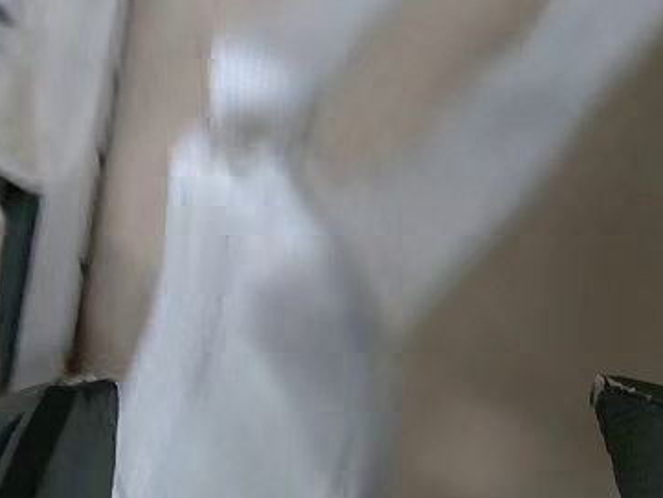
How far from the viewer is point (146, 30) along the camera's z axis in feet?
1.048

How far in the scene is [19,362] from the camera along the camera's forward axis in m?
0.315

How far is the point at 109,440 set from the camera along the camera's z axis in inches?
3.65

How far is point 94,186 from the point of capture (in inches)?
13.22

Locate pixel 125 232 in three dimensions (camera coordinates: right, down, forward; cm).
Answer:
(-8.9, -0.7, 31.0)

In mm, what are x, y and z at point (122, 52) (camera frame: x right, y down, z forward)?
(-96, -89, 334)

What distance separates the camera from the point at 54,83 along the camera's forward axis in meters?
0.321

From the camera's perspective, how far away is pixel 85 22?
32.6 cm

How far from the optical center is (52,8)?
321mm

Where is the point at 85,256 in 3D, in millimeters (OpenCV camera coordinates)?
(-116, 4, 335)

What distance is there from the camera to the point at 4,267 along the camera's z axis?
1.135 ft

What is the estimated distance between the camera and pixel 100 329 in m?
0.319
